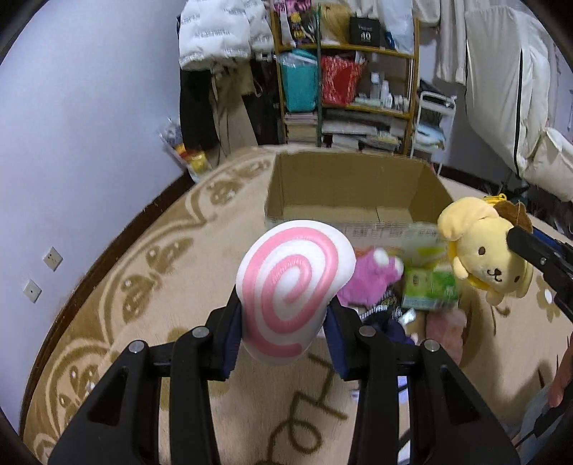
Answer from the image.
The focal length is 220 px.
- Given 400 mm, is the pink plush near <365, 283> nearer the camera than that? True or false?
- true
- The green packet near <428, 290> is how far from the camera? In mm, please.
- 220 mm
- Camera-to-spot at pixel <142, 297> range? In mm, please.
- 293 mm
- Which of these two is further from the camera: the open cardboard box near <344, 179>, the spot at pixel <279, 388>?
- the open cardboard box near <344, 179>
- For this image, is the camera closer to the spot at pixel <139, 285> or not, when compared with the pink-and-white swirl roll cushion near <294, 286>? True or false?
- false
